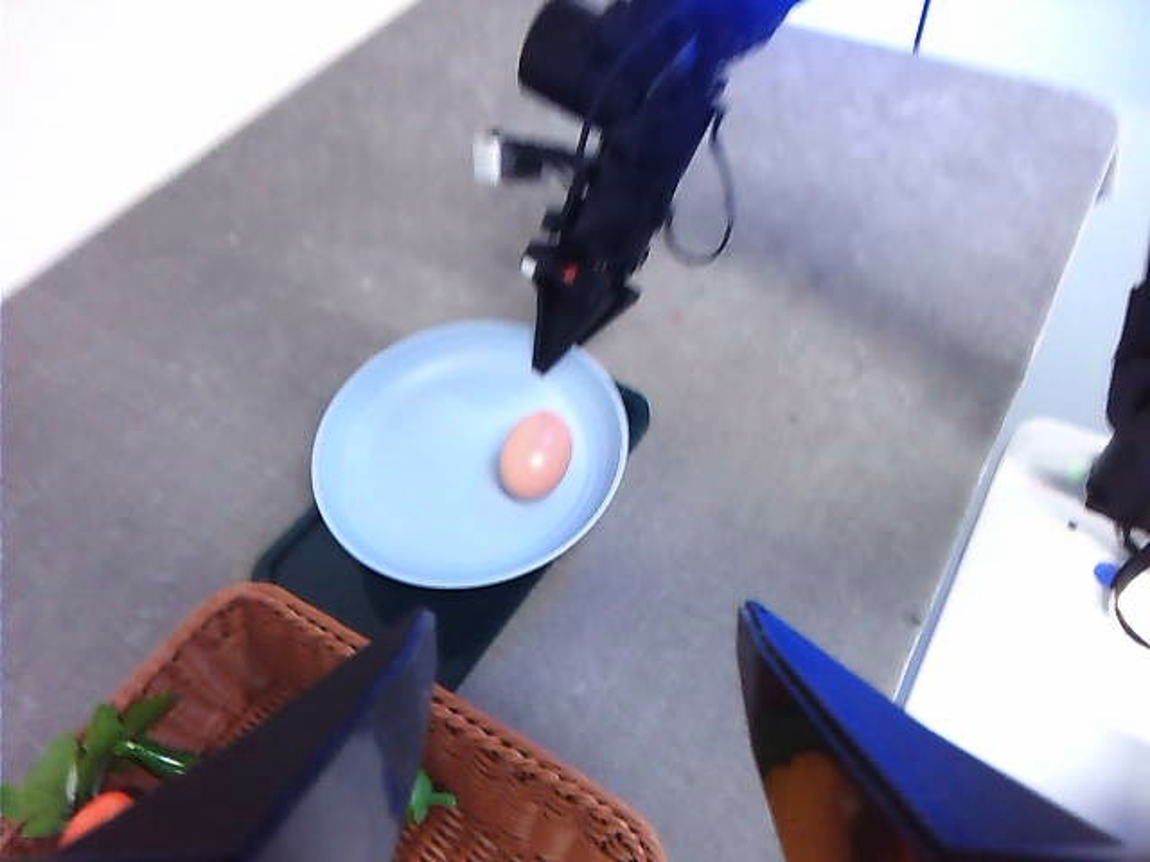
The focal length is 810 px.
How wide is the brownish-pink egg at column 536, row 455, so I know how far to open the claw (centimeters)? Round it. 5 cm
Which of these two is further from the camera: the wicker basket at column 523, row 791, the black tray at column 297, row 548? the black tray
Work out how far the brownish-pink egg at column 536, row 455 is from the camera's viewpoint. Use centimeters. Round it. 55 cm
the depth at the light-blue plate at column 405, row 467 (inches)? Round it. 23 in
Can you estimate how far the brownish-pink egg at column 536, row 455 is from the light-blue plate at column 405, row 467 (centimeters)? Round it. 10 cm
